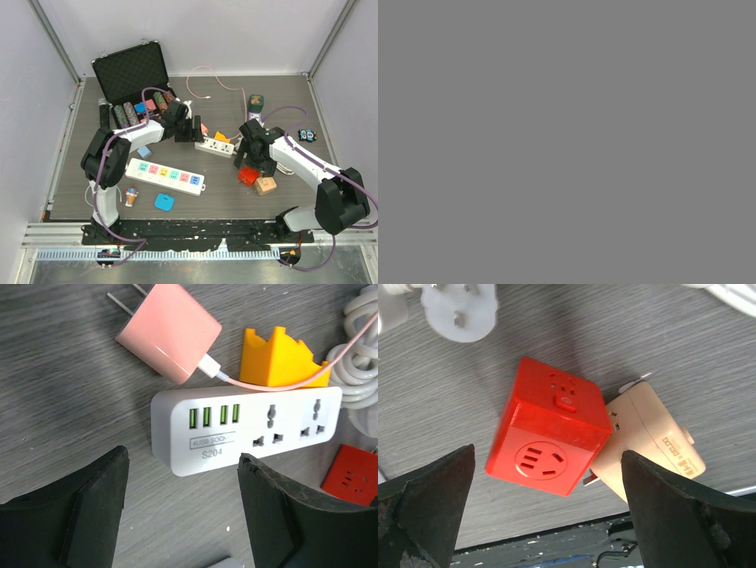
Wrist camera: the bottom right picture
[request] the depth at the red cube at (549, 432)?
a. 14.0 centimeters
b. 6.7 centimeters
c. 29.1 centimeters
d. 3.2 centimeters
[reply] a
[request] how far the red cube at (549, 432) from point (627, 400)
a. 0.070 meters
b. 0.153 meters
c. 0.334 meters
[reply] a
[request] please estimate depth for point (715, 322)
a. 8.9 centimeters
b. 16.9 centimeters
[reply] b
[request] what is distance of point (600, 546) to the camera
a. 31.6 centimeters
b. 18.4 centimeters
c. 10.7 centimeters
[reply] a
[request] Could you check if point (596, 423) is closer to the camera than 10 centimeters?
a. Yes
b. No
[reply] b
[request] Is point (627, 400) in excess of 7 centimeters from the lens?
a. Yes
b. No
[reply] a
